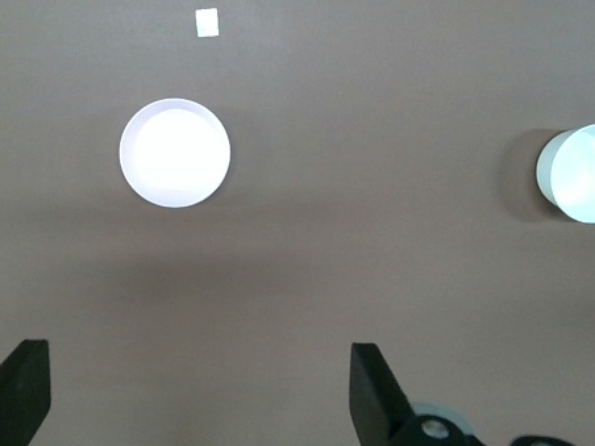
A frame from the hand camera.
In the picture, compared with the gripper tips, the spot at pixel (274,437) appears lower.
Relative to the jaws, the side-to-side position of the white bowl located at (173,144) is 6.2 cm left.
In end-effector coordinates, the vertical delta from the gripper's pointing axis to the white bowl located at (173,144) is 4.2 cm up.
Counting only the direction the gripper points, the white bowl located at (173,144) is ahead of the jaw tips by 43.5 cm.
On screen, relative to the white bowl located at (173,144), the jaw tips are lower.
